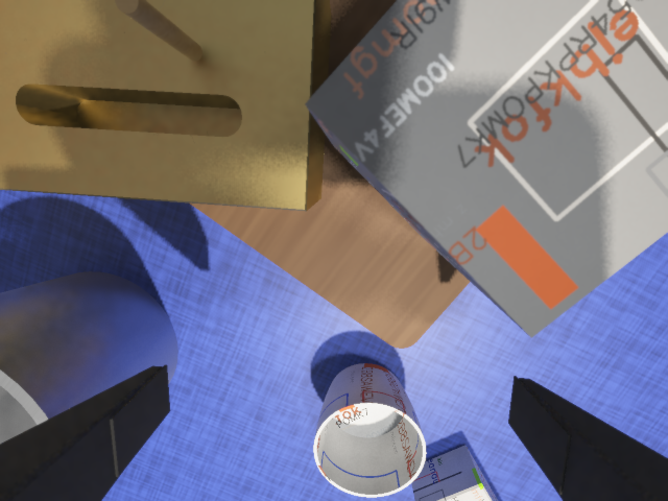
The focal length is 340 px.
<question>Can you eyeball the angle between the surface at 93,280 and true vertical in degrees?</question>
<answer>5</answer>
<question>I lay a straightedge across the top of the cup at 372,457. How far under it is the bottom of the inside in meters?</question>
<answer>0.029</answer>
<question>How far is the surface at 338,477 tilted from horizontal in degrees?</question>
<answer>88</answer>
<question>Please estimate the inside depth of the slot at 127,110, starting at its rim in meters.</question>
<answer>0.022</answer>
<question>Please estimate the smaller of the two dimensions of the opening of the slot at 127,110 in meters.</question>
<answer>0.011</answer>
